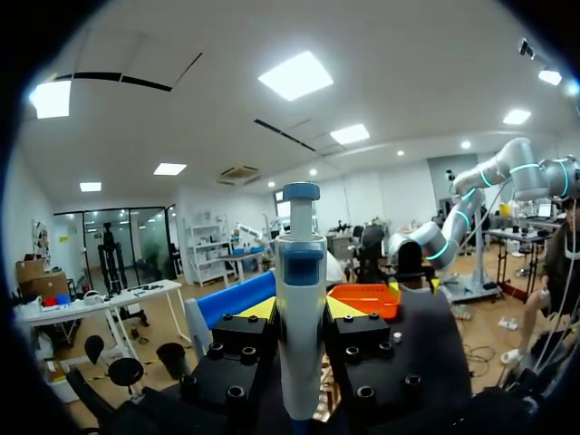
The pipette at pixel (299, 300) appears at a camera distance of 0.3 feet.
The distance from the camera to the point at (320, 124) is 8.8 feet.
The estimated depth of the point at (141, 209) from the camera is 13.8 feet.
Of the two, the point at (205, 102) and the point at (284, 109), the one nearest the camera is the point at (205, 102).
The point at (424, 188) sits 14.5 feet from the camera.
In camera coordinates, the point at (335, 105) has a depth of 7.2 feet.
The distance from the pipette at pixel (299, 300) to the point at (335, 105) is 8.9 feet.
